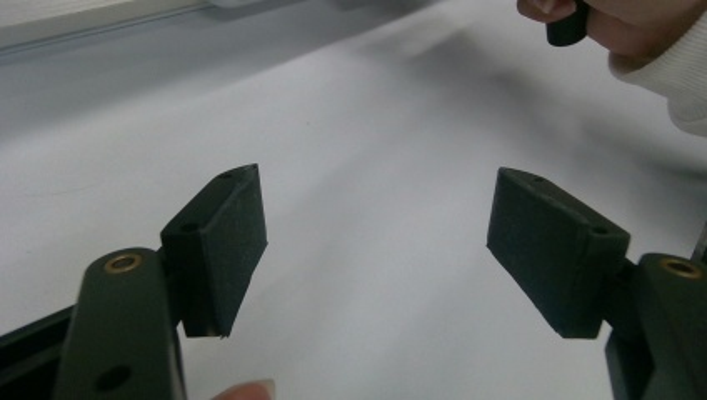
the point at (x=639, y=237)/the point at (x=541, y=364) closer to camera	the point at (x=541, y=364)
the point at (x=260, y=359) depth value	137 mm
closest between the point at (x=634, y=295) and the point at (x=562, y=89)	the point at (x=634, y=295)
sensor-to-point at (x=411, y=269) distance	175 mm
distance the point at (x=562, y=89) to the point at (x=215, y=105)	262 mm
